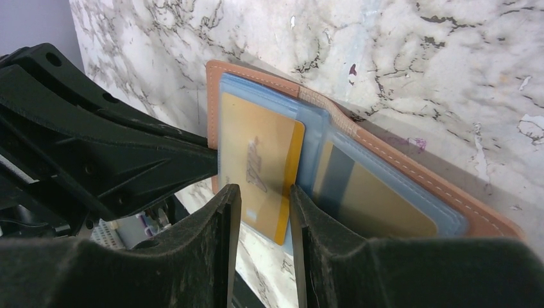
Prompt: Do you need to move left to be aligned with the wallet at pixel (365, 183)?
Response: nope

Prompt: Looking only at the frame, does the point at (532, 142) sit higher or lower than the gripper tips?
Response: higher

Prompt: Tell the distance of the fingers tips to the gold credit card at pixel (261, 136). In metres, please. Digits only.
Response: 0.029

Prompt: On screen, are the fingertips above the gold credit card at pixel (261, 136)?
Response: nope

